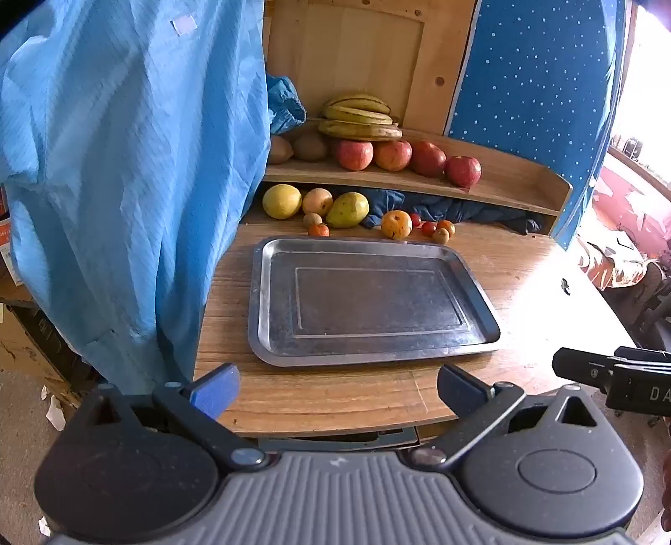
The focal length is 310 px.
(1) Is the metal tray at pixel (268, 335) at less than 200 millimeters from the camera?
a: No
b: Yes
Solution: a: No
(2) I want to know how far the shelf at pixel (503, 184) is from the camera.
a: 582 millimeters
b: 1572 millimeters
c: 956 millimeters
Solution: a: 582 millimeters
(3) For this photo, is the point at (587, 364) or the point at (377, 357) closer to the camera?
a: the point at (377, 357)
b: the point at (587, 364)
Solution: b: the point at (587, 364)
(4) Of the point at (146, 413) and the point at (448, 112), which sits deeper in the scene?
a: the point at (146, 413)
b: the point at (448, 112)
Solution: b: the point at (448, 112)
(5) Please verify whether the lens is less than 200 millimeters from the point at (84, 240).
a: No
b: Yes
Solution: a: No
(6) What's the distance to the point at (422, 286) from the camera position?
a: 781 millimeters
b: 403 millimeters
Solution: b: 403 millimeters
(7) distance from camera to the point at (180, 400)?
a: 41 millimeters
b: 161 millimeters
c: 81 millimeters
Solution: c: 81 millimeters
